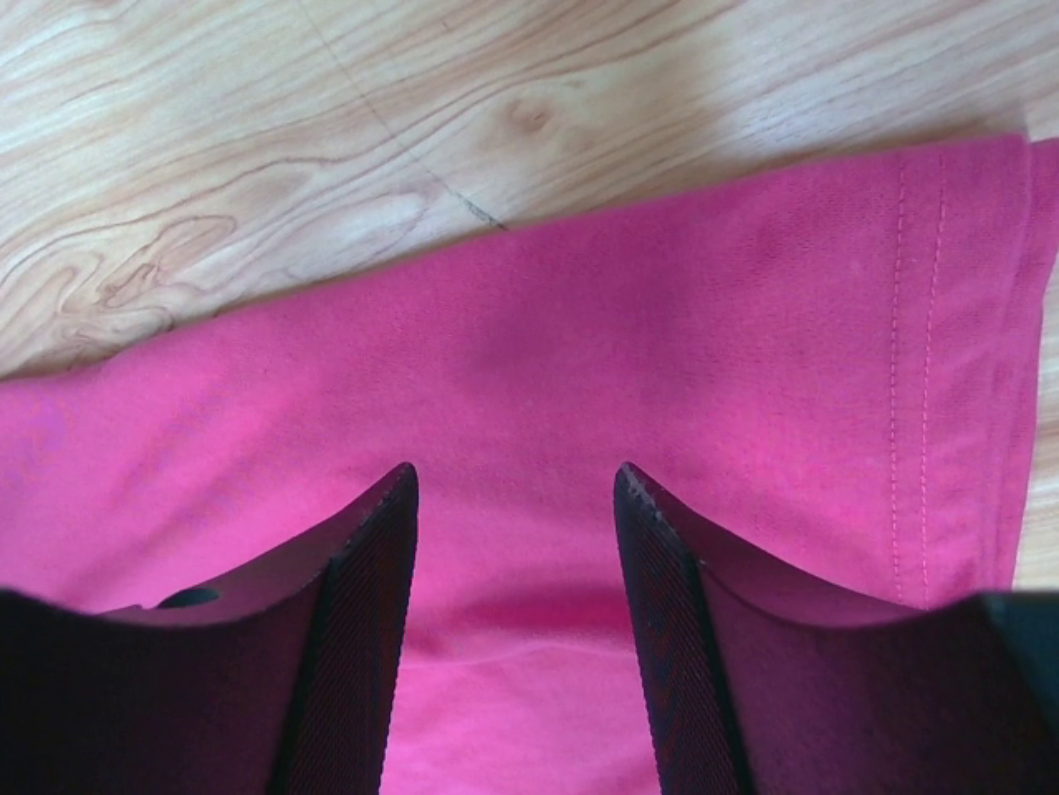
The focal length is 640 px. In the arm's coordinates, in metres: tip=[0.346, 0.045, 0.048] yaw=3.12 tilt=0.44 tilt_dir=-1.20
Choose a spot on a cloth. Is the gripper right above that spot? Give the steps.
Cloth: pixel (803, 343)
Spot straight below the gripper: (537, 422)
Offset right in the picture ≈ 0.063 m
Offset up in the picture ≈ 0.028 m
Picture right, in the arm's axes = (cos(yaw), sin(yaw)) = (cos(3.12), sin(3.12)) = (-1.000, 0.022)
Picture up, in the arm's axes = (-sin(yaw), cos(yaw)) = (-0.022, -1.000)
Move = offset right * picture right + offset up * picture up = 0.063 * (-1.000, 0.022) + 0.028 * (-0.022, -1.000) = (-0.064, -0.027) m
Target = tip + move = (0.346, 0.045) + (-0.064, -0.027) = (0.282, 0.018) m
Distance to move = sqrt((-0.064)^2 + (-0.027)^2) = 0.069 m
Lined up (within 0.02 m)? 0.069 >= 0.02, so no
